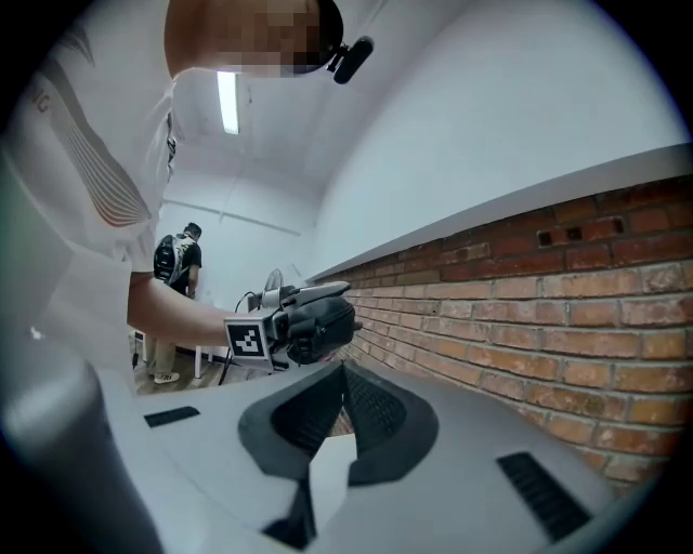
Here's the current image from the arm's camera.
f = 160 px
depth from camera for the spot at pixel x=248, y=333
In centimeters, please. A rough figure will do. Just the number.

17

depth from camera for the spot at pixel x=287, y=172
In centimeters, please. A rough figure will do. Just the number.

242

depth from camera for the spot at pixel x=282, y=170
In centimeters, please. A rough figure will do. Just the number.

237

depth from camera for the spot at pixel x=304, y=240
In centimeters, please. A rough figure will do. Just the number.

250

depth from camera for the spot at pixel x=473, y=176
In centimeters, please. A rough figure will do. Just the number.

30

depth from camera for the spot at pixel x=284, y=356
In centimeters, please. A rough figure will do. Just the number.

19

